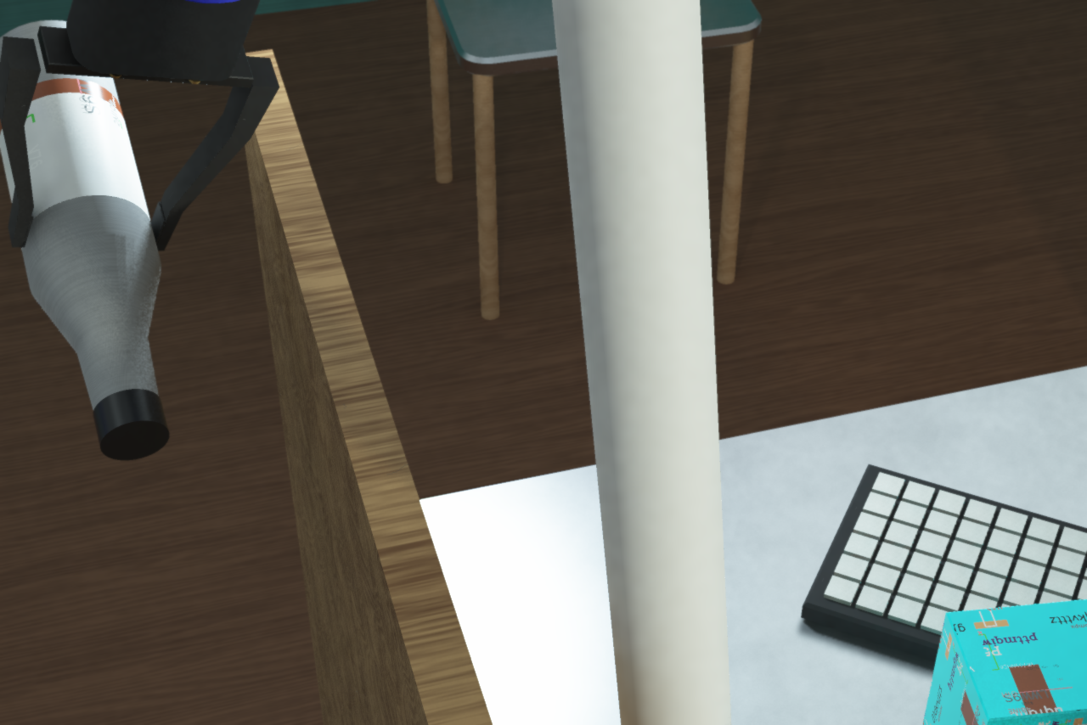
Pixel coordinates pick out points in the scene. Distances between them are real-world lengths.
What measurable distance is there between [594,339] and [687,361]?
28 millimetres

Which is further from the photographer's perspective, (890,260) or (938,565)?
(890,260)

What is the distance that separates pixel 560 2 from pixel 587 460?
2.040 meters

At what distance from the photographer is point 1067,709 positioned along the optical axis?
72.8 cm

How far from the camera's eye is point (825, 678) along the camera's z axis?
997mm

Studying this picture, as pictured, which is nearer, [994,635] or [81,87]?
[994,635]

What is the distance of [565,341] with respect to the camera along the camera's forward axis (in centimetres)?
269.5

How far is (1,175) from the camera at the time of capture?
119.93 inches

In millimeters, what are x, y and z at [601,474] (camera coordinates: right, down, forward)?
(18, 35, 562)

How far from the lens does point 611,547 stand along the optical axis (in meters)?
0.577

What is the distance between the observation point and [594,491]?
1113mm

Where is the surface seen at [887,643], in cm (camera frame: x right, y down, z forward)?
(19.5, 16.0, 101.1)

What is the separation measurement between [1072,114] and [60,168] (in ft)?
8.705

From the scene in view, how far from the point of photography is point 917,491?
3.563ft

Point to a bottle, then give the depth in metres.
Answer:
(93,250), 0.795 metres

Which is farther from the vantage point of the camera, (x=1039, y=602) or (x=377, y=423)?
(x=1039, y=602)

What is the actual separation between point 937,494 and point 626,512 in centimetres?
57.2

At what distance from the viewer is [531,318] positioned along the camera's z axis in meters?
2.738
